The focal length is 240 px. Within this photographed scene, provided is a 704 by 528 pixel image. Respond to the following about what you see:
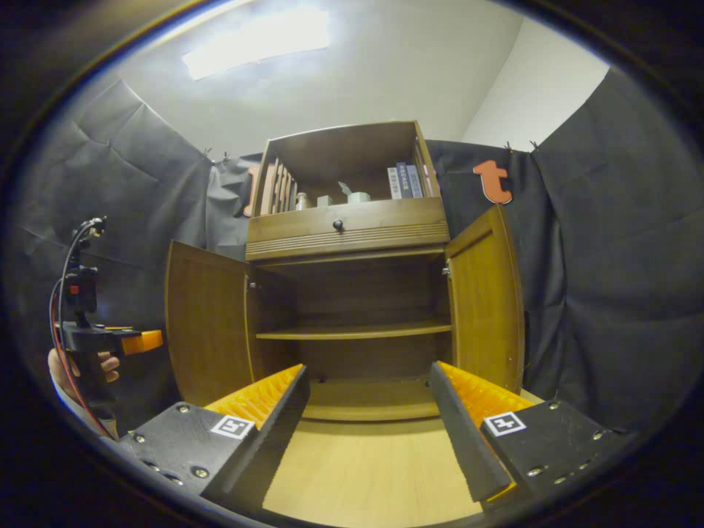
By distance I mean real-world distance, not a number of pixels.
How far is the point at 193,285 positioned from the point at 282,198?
1.684 ft

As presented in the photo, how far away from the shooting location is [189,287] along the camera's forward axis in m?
0.344

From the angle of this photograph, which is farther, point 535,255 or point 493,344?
point 535,255

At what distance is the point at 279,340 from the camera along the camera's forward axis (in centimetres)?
64.8

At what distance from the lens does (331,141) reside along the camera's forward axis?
0.670 metres

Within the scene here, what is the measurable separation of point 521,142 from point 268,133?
1.850m

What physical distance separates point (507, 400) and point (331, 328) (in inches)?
23.66

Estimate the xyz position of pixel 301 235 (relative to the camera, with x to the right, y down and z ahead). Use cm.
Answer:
(-11.6, -7.4, 52.9)

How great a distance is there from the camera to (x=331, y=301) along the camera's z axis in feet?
2.606

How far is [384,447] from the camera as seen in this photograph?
1.235 feet

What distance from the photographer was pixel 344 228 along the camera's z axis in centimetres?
52.0

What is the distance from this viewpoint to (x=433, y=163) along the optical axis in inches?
33.31

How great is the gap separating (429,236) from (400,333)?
24.8 centimetres

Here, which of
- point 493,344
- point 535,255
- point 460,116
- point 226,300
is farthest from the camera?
point 460,116

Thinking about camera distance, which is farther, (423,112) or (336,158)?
(423,112)

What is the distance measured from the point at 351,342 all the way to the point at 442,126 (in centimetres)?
211.2

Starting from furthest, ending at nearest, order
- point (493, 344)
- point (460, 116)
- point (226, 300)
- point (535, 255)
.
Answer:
point (460, 116)
point (535, 255)
point (226, 300)
point (493, 344)

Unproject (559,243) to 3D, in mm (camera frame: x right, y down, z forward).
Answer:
(815, -102, 655)

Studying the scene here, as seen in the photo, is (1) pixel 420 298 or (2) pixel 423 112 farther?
(2) pixel 423 112

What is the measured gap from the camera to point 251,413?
0.079 m

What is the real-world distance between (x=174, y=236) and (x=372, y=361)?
2.688 ft

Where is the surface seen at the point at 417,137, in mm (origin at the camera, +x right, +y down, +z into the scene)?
(188, -432, 590)

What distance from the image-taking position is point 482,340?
12.45 inches
